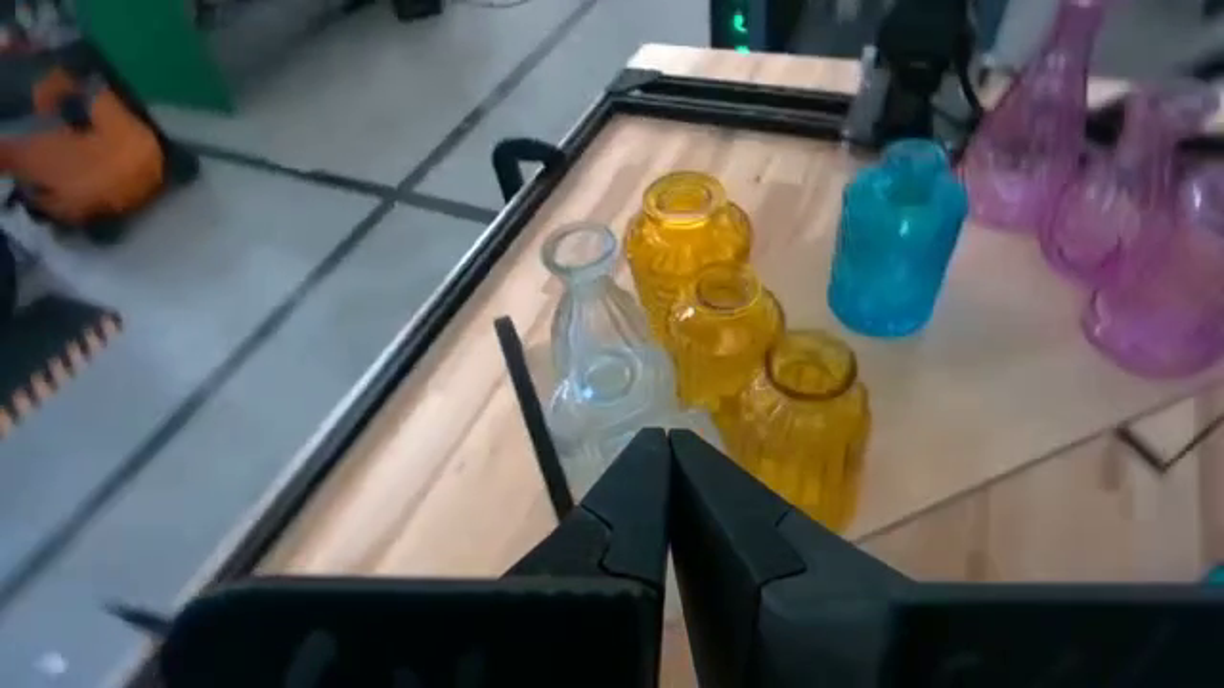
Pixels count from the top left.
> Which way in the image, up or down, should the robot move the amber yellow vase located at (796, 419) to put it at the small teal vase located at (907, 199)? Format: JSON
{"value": "up"}
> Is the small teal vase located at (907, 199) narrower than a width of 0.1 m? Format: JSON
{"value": true}
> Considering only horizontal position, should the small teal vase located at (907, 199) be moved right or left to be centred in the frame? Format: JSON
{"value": "left"}
